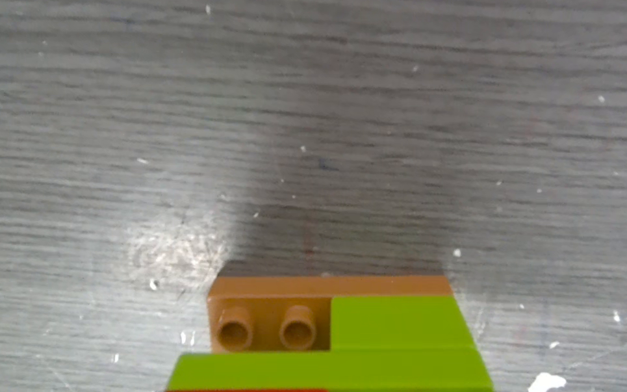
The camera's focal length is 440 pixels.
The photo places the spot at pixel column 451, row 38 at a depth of 9.6 cm.
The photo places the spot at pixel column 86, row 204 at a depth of 11.8 cm.
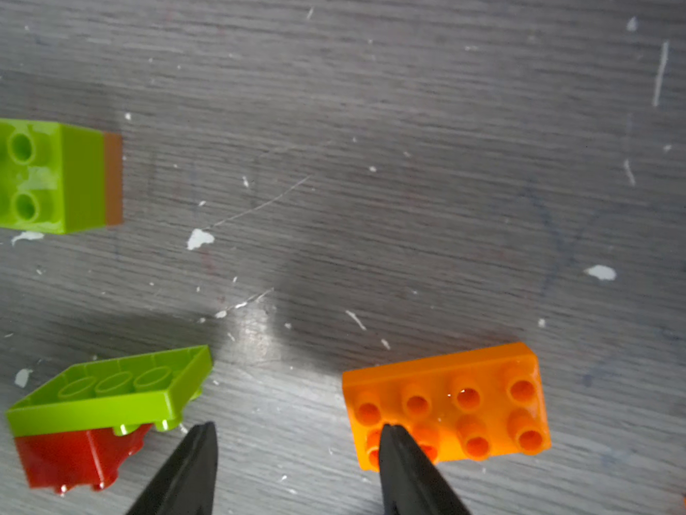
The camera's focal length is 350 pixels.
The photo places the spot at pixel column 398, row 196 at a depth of 11.7 cm.
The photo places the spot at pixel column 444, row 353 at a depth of 12.7 cm.
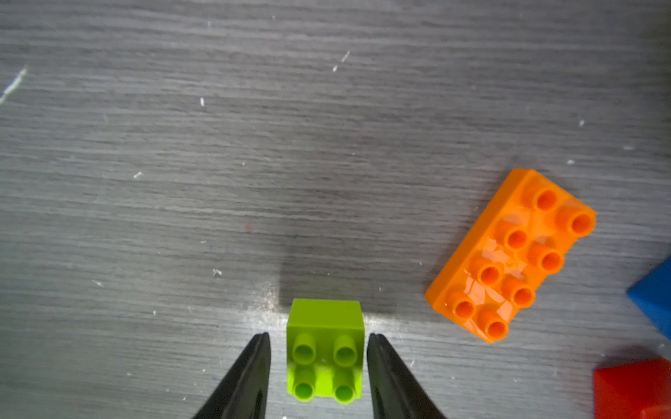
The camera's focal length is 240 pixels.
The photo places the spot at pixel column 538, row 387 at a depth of 11.3 cm.
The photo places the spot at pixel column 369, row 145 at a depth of 9.7 cm.
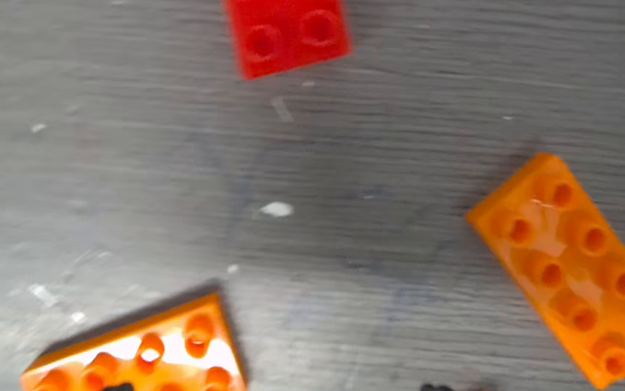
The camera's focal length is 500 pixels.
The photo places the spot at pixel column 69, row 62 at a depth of 14.8 cm.
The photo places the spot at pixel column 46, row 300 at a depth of 16.1 cm.
